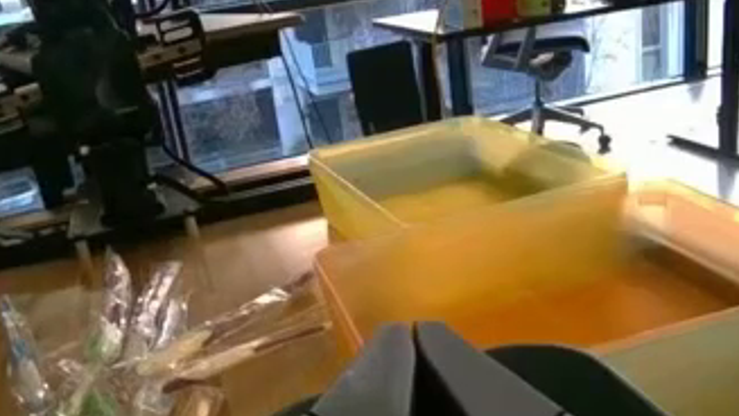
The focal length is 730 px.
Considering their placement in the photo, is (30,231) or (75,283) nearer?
(75,283)

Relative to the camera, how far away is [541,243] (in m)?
0.533

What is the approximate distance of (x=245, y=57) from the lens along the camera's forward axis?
1202 millimetres

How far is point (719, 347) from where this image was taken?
0.330m

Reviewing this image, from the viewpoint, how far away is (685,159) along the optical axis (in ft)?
10.941

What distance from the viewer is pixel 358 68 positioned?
11.618 ft

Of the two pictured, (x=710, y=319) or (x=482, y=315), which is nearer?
(x=710, y=319)

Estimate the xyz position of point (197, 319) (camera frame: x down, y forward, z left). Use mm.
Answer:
(83, 538, 127)

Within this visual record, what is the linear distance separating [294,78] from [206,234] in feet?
9.821

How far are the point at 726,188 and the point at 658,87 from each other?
5.699 ft

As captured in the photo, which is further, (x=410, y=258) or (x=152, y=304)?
(x=152, y=304)

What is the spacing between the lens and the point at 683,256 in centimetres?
50.9

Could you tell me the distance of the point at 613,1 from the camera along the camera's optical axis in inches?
103.86

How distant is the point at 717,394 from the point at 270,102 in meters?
3.391

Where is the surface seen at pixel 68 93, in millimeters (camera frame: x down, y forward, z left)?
(-85, 539, 223)

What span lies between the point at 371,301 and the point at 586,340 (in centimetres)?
14.1

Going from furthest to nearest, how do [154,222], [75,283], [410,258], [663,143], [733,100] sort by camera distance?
[663,143] → [733,100] → [154,222] → [75,283] → [410,258]

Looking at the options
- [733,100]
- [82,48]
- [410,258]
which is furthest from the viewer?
[733,100]

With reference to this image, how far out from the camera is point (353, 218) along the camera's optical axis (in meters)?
0.594

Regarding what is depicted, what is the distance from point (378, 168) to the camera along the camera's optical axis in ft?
2.535

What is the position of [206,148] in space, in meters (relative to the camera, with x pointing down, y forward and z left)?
(-0.291, 3.564, 0.794)

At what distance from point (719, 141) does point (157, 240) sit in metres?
3.243

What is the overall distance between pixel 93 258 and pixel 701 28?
4.598 m
